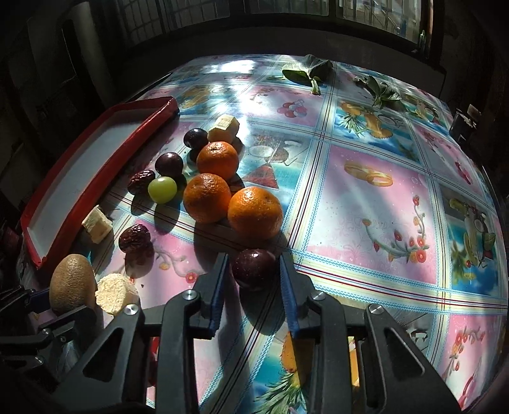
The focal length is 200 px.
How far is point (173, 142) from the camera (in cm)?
21.9
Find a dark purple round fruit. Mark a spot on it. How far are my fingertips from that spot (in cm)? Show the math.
Where the fingertips would meet: pixel (253, 263), depth ≈ 12.9 cm
Dark purple round fruit: pixel (255, 266), depth ≈ 10.5 cm
Ahead = object depth - fingertip depth = 10.5 - 12.9 = -2.4 cm
Right of the fingertips ≈ 0.1 cm
Down from the fingertips ≈ -0.5 cm
Total distance = sqrt(ahead^2 + right^2 + down^2) = sqrt((-2.4)^2 + 0.1^2 + (-0.5)^2) = 2.5 cm
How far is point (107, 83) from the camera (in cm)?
115.6
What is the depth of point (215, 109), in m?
0.257
